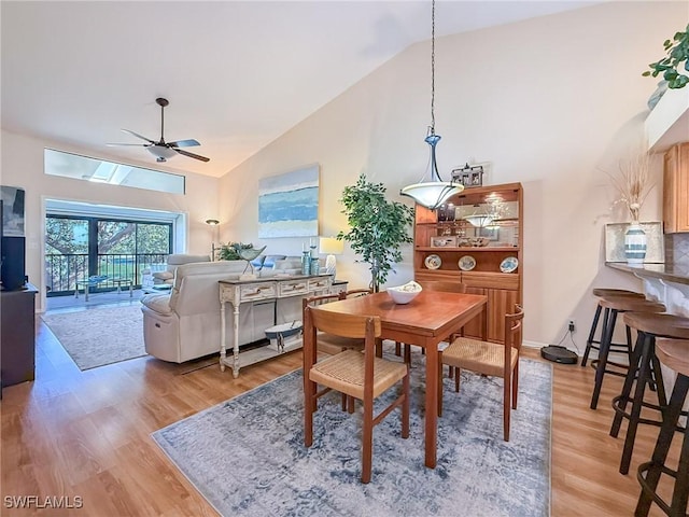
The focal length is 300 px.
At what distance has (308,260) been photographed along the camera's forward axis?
3574mm

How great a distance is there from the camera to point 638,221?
2918mm

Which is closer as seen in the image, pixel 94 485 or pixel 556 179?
pixel 94 485

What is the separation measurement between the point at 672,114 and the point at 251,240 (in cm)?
672

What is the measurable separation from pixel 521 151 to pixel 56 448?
483 centimetres

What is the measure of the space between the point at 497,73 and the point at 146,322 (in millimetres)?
4944

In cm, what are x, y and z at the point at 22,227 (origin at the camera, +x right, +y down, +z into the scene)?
(-304, -29, 279)

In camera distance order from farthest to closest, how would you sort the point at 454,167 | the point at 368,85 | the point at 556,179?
the point at 368,85
the point at 454,167
the point at 556,179

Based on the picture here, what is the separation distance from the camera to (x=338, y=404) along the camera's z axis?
87.3 inches

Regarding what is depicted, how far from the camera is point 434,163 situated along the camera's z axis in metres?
2.53

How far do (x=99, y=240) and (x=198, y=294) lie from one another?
6.66 metres

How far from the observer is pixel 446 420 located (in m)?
2.01

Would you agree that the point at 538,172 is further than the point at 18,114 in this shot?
No

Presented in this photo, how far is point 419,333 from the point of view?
155cm

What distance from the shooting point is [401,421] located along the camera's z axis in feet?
6.55

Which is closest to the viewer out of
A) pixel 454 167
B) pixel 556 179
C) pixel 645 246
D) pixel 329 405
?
pixel 329 405

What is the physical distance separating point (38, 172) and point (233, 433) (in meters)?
6.22

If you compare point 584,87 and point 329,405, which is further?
point 584,87

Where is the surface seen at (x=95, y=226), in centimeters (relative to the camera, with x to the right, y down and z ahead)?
(-610, -78, 723)

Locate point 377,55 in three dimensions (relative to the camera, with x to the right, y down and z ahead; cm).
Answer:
(50, -309, 449)

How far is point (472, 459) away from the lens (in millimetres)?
1629

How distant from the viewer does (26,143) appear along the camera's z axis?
16.4 ft

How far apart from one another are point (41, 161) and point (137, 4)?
12.7 feet
